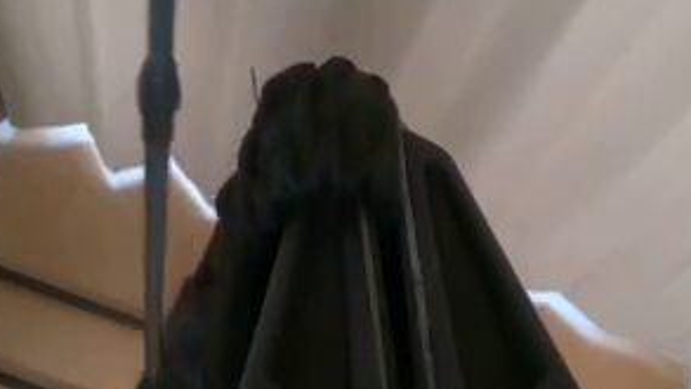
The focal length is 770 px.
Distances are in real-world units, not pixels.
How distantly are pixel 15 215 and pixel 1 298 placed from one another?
0.162 m

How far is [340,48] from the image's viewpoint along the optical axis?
3.565ft

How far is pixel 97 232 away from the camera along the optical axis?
139.9 cm

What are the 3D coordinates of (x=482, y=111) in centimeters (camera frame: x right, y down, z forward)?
(19.6, -11.7, 109.7)

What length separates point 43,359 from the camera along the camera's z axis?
1261mm

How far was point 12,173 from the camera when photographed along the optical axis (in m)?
1.417

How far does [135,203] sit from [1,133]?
0.286 m

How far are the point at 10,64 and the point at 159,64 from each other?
0.854 meters

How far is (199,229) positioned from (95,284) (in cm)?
21.6

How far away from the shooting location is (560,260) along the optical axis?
1350mm

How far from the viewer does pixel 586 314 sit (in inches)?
58.20

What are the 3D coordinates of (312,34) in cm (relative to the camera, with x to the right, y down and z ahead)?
(-4.5, -22.6, 107.9)

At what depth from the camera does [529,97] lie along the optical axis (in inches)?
40.69

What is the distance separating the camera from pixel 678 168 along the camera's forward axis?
41.87 inches

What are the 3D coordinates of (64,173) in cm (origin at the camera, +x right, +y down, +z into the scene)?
(-53.4, -4.0, 144.2)

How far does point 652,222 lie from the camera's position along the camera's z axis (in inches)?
46.56
